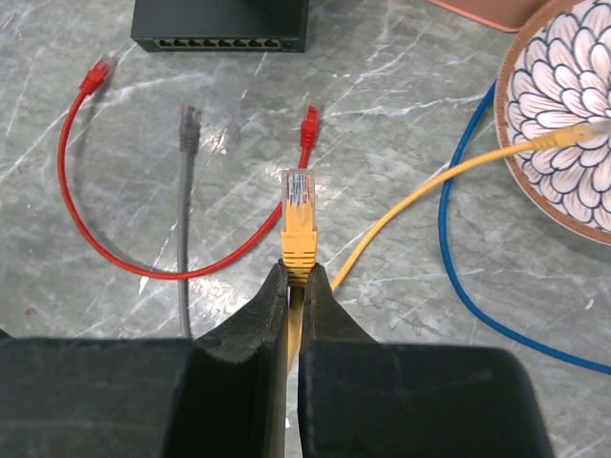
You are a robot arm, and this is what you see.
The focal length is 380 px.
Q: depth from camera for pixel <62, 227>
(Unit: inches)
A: 14 in
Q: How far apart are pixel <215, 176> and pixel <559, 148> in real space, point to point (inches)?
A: 11 in
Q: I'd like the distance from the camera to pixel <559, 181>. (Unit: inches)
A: 11 in
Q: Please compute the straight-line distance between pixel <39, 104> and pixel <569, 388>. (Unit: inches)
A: 21 in
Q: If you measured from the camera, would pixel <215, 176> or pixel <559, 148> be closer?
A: pixel <559, 148>
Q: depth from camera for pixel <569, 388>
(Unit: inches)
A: 11 in
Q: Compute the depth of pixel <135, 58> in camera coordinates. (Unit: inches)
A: 14 in
